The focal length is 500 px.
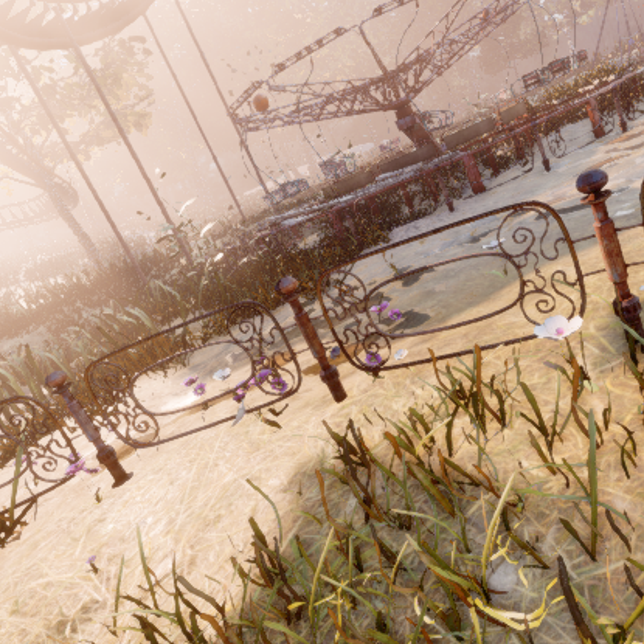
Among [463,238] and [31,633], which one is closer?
[31,633]

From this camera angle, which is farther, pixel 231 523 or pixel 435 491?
pixel 231 523

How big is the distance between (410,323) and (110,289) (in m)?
17.6

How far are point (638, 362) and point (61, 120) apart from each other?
30.1 meters

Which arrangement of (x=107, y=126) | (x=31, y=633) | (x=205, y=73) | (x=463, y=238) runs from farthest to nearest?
(x=205, y=73)
(x=107, y=126)
(x=463, y=238)
(x=31, y=633)

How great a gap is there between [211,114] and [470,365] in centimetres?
7335

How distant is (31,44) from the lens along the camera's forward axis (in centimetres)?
1599

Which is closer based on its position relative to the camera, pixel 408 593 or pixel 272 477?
pixel 408 593

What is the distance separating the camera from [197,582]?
2.71 m

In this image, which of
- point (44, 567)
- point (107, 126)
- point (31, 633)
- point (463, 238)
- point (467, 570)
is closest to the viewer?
point (467, 570)

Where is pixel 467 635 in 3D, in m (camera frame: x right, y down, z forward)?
(0.51, 1.07, 1.68)

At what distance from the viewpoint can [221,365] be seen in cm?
634

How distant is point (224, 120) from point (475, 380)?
7269 centimetres

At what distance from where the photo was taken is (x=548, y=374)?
274 centimetres

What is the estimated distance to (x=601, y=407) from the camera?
2.32 meters

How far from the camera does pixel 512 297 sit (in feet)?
13.6

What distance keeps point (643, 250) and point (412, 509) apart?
3.06 metres

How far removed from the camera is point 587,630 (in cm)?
129

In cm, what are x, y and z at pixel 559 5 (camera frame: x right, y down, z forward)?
(3143, -4171, 6183)

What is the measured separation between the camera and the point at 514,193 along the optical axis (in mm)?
8579

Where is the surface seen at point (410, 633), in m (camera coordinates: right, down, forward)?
(0.34, 1.16, 1.85)

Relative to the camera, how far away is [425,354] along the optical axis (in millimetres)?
3796

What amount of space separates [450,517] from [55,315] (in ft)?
63.7
